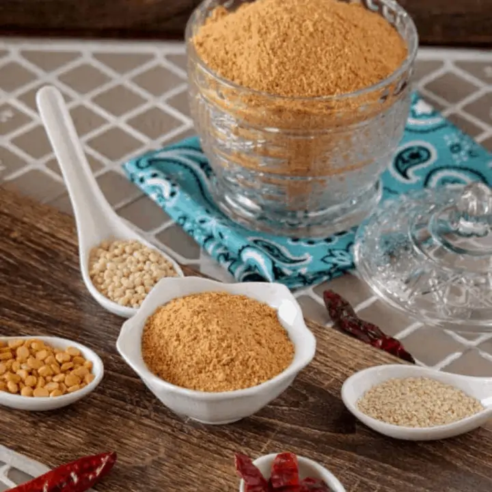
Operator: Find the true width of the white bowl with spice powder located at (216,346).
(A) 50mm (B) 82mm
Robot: (B)
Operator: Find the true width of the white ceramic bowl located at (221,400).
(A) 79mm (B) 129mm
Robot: (A)
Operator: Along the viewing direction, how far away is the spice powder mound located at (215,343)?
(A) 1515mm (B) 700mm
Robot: (B)
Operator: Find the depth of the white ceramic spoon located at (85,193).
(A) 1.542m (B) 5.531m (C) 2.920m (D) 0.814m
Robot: (D)
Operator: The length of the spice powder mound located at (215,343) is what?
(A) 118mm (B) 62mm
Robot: (B)
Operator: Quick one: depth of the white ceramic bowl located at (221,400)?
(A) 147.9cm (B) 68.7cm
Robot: (B)
